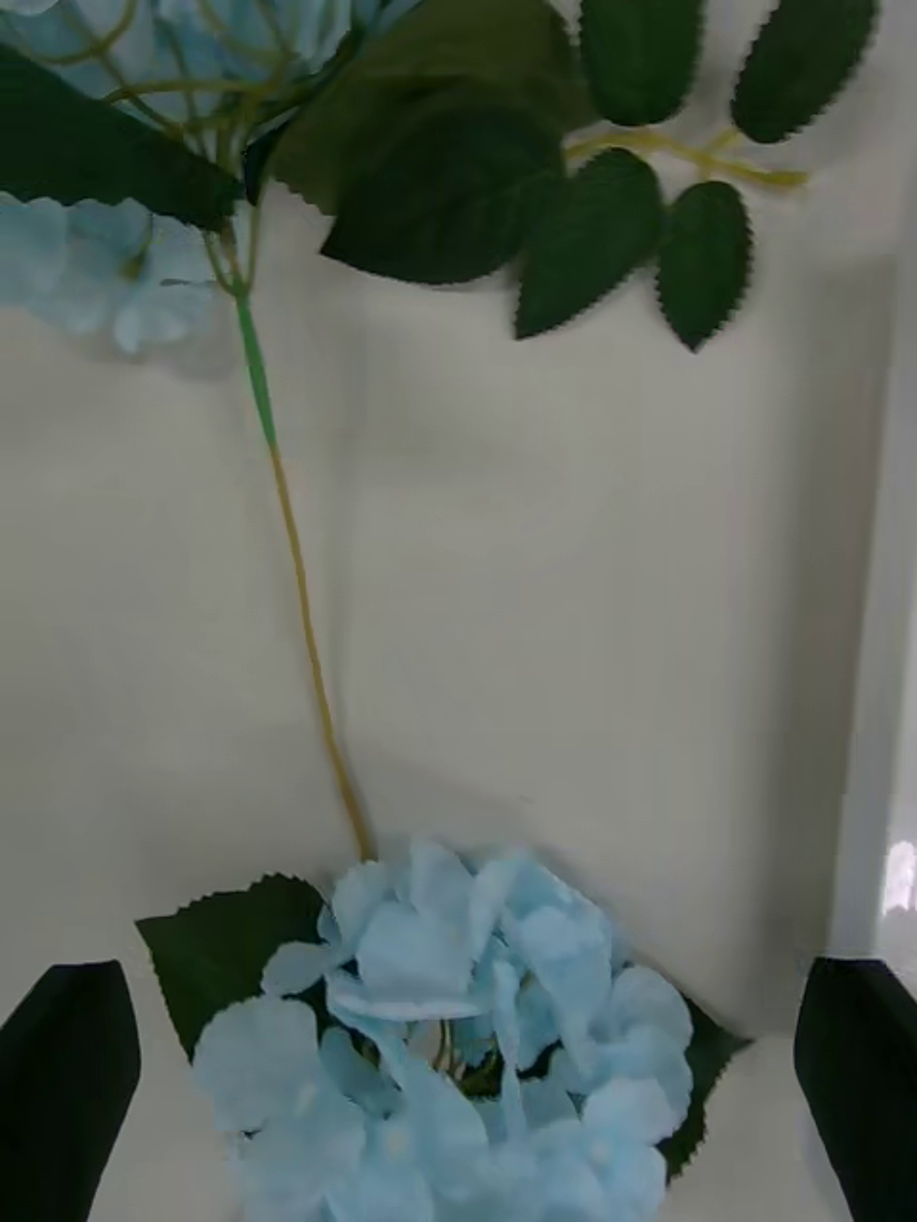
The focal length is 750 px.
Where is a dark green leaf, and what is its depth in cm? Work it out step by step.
Location: (801, 62)
Opposite edges: (759, 37), (843, 87)
Span in pixels = √((843 - 759)² + (87 - 37)²) = 98 px
Physical span ≈ 2.7 cm
Depth = focal length · physical span / span in pixels = 750 · 2.7 / 98 = 20.7 cm
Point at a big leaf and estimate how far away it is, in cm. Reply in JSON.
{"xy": [52, 138], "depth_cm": 14.9}
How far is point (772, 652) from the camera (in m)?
0.258
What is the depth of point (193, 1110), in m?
0.320
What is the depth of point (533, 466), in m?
0.247
